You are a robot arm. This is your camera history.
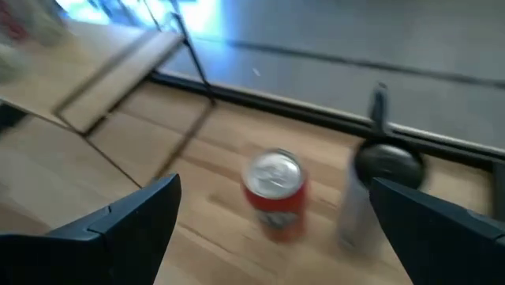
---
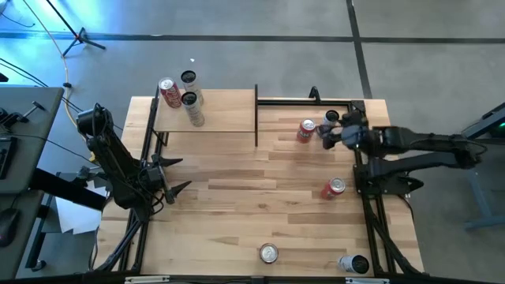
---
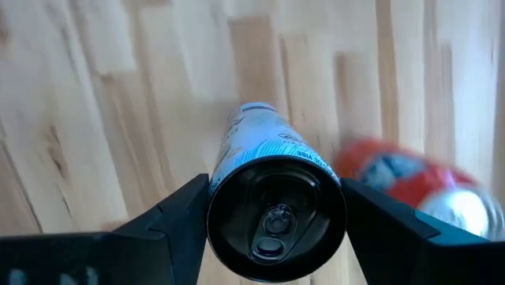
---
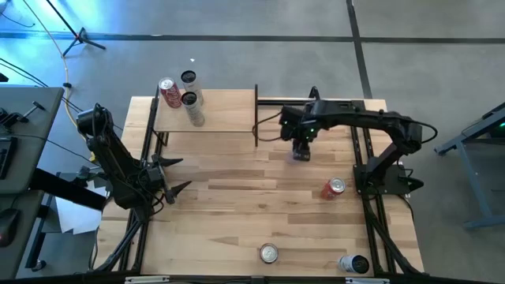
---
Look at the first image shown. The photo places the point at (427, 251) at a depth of 7.8 cm.
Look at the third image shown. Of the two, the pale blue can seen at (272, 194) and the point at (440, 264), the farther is the pale blue can seen at (272, 194).
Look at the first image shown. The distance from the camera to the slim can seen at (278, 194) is 22.7 cm.
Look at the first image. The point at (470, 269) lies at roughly 6.4 cm from the camera.
